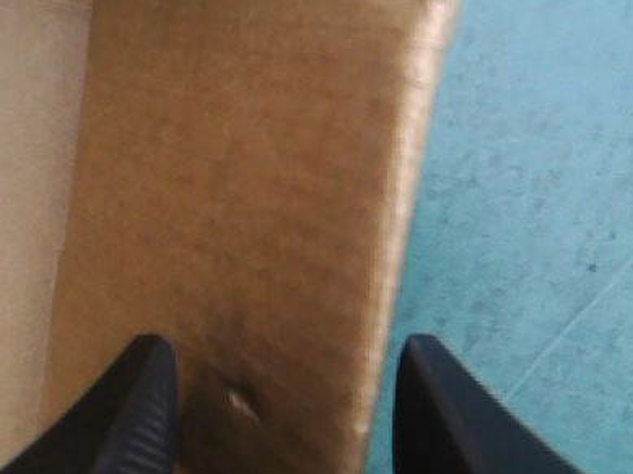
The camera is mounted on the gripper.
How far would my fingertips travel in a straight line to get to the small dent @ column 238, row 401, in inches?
0.3
